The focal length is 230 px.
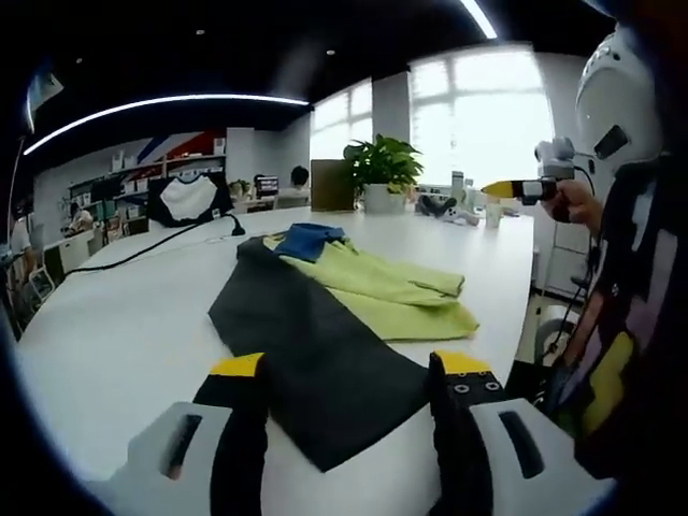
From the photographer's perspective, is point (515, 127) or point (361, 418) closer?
point (361, 418)

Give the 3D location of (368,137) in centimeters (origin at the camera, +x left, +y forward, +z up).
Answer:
(-24.5, 303.4, 176.0)

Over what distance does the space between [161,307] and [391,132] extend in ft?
10.111

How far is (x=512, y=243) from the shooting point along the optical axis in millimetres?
467

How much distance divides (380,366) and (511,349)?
0.103 m

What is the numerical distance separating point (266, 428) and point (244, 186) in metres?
3.336

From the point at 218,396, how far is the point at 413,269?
26.6 centimetres

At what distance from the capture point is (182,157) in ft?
11.384

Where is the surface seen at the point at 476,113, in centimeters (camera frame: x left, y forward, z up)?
(-135.1, 181.1, 153.6)

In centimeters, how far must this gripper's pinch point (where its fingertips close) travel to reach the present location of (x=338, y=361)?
2.1

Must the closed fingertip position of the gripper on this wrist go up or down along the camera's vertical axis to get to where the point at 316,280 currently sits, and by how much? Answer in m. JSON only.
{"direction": "up", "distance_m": 0.024}

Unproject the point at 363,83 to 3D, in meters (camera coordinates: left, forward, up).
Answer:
(-0.190, 2.778, 2.684)

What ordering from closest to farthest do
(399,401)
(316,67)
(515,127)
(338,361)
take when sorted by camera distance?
(399,401) < (338,361) < (515,127) < (316,67)

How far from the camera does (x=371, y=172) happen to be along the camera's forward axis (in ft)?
3.106

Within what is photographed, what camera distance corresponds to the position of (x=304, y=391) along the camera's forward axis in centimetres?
10.9

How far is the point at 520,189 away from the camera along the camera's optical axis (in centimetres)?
25.4

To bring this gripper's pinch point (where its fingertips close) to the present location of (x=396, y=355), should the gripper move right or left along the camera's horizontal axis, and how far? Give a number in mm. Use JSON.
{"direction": "right", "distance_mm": 33}

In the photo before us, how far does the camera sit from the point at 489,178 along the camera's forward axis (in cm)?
195.0

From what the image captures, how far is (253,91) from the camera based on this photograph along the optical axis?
292.1 cm

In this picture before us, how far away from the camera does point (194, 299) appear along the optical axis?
0.205 metres

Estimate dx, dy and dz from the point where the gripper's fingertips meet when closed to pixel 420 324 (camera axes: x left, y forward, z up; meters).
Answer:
(-0.058, 0.046, -0.005)

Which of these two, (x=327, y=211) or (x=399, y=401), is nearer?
(x=399, y=401)

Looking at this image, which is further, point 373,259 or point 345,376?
point 373,259

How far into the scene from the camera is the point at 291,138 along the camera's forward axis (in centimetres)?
460.3

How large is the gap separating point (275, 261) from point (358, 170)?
2.610ft

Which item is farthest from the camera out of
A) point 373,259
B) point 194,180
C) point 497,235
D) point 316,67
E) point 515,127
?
point 316,67

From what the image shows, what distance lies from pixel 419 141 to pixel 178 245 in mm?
2733
